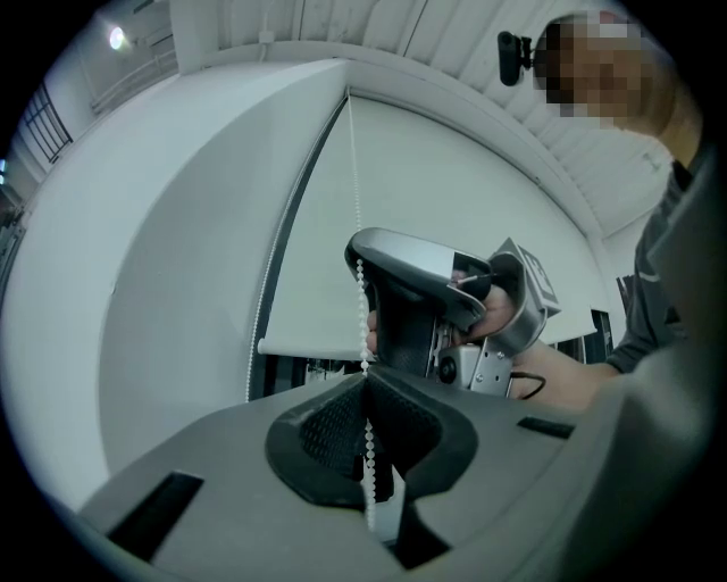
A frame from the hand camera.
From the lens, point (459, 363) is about 9.7 centimeters away.
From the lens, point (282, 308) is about 25.3 centimeters away.
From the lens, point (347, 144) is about 42.9 centimeters away.
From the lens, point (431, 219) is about 37.9 centimeters away.
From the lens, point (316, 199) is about 33.2 centimeters away.
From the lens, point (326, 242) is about 30.2 centimeters away.
